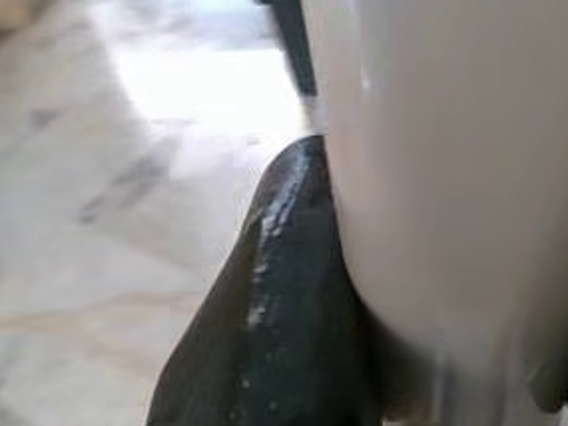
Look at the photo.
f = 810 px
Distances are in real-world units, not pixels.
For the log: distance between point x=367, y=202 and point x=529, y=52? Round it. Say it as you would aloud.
one inch
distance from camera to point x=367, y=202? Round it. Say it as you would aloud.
two inches
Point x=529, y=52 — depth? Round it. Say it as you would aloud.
three inches
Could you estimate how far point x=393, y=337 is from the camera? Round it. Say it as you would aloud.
three inches
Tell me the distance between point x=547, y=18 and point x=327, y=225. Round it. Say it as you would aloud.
one inch
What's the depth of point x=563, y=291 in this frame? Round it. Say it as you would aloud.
two inches
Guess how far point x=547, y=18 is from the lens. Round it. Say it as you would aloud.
three inches
